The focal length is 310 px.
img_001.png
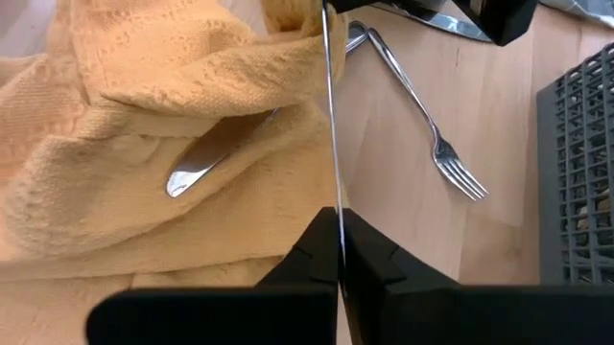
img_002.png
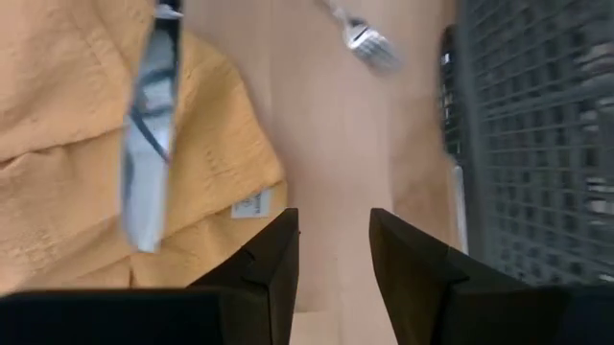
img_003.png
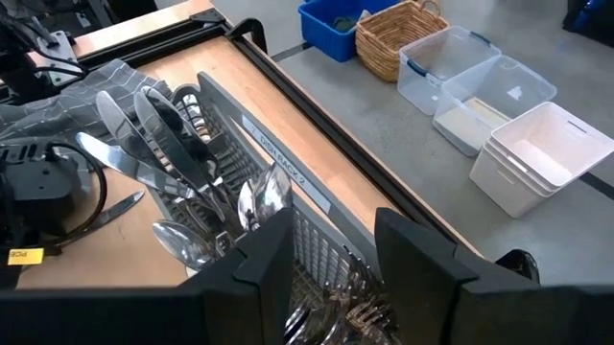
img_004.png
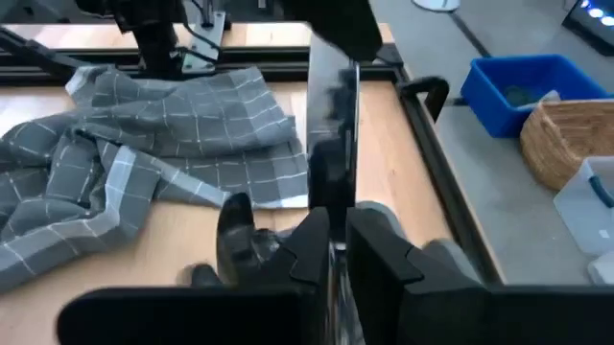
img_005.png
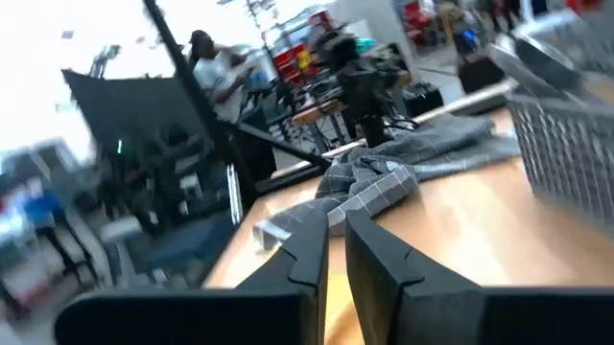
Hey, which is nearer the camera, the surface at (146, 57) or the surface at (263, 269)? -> The surface at (263, 269)
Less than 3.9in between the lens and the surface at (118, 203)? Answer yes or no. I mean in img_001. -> No
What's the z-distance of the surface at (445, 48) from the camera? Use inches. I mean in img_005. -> Approximately 164.1in
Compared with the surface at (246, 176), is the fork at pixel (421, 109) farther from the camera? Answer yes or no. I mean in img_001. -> Yes
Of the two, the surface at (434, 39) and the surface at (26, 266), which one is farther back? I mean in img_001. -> The surface at (434, 39)
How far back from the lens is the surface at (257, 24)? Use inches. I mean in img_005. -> Approximately 124.8in
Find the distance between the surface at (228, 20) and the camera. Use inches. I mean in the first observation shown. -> Approximately 9.0in
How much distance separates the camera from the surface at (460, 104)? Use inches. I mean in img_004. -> Approximately 71.5in
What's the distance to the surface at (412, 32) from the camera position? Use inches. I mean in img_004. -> Approximately 92.7in
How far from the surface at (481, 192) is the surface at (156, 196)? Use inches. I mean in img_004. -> Approximately 57.5in
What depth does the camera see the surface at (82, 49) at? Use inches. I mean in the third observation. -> Approximately 25.6in
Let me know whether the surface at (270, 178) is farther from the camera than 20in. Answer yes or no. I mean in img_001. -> No
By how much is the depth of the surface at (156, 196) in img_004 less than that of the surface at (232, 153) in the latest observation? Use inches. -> 17.4in
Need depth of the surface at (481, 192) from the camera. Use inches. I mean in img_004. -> Approximately 56.4in
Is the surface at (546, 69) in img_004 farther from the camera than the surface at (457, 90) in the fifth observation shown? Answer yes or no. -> No
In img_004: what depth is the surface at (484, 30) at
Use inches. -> Approximately 94.7in
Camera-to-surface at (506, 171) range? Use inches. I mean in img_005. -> Approximately 17.0in
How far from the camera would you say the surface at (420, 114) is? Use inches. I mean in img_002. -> Approximately 10.0in
